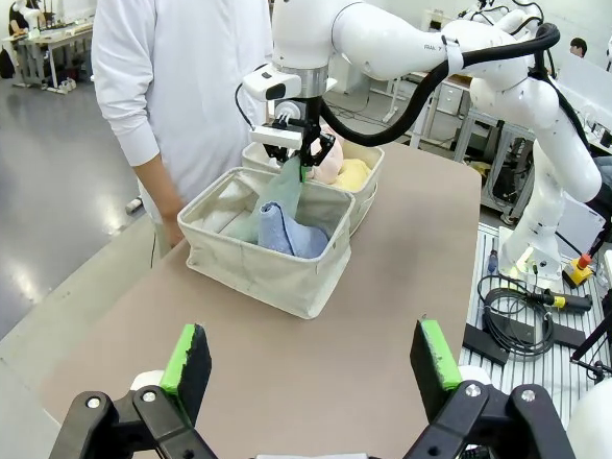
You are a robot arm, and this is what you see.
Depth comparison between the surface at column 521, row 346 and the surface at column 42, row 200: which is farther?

surface at column 42, row 200

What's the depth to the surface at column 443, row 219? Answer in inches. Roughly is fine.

36

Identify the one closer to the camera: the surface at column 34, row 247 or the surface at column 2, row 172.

surface at column 34, row 247

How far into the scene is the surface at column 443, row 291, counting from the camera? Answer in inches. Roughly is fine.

29

